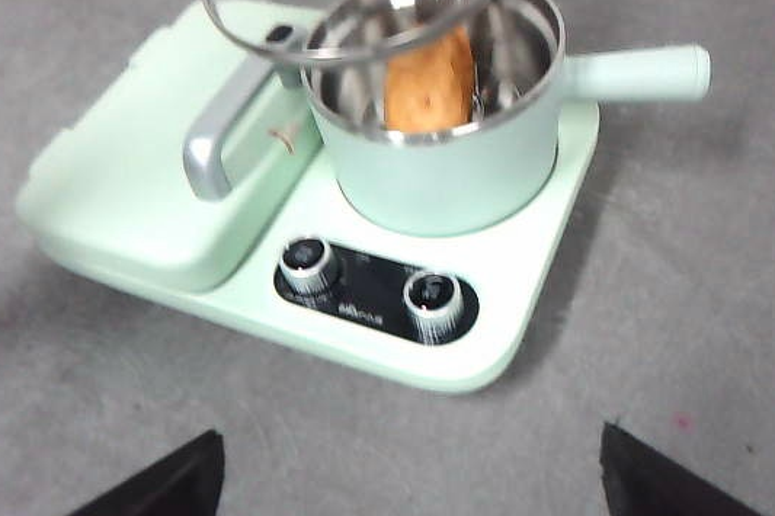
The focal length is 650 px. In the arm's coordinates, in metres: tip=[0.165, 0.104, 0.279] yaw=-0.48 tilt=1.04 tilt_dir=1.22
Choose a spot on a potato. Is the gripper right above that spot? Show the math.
Potato: pixel (428, 83)
Going straight down, the gripper lands: below the image
Gap right in the image ≈ -0.015 m
Gap up in the image ≈ 0.276 m
Image right, in the arm's axes = (cos(yaw), sin(yaw)) = (cos(-0.48), sin(-0.48)) = (0.887, -0.462)
Image up, in the arm's axes = (-sin(yaw), cos(yaw)) = (0.462, 0.887)
Move = gap right · image right + gap up · image up = -0.015 · (0.887, -0.462) + 0.276 · (0.462, 0.887) = (0.114, 0.252) m
New position = tip + move = (0.165, 0.104) + (0.114, 0.252) = (0.279, 0.356) m
Length of the move = √(0.114² + 0.252²) = 0.277 m
Lined up (within 0.02 m)? 0.277 ≥ 0.02, so no
